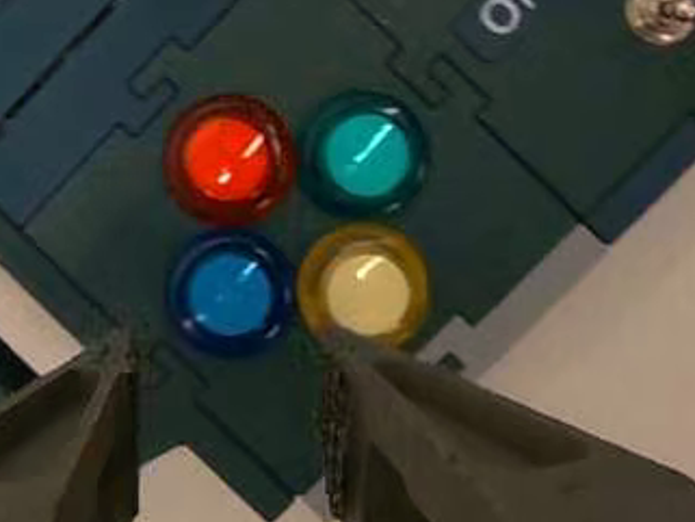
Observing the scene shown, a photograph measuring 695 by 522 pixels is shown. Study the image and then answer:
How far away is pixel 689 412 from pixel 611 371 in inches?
1.19

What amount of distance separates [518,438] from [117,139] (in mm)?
158

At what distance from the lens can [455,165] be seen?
243 mm

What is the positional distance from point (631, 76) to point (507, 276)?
0.189 ft

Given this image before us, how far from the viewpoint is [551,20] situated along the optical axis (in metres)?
0.242

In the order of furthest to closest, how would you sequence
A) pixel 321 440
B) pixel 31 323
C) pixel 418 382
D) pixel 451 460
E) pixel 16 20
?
pixel 31 323, pixel 321 440, pixel 16 20, pixel 418 382, pixel 451 460

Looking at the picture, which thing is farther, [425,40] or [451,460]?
[425,40]

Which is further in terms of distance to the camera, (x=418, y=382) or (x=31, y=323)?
(x=31, y=323)

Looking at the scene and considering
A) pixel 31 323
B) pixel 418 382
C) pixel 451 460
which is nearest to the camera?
pixel 451 460

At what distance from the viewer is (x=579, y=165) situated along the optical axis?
24.7 cm

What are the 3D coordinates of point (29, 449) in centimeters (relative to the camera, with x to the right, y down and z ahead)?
(-3.2, 1.9, 9.2)

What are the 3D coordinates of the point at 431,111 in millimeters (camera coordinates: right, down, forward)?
(20, -37, 241)

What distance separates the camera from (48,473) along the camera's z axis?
8.8cm

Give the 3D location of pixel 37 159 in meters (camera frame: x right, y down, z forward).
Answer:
(-0.078, -0.026, 0.228)

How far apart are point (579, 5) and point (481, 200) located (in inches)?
2.10

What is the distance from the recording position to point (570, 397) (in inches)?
13.64

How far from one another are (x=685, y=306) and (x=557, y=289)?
0.115m

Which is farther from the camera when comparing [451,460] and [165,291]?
[165,291]

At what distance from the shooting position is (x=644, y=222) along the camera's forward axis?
1.123 feet

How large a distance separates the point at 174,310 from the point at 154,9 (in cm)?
7.6

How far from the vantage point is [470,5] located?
9.41 inches

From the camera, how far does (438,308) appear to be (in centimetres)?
24.7

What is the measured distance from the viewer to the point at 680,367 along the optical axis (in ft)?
1.148
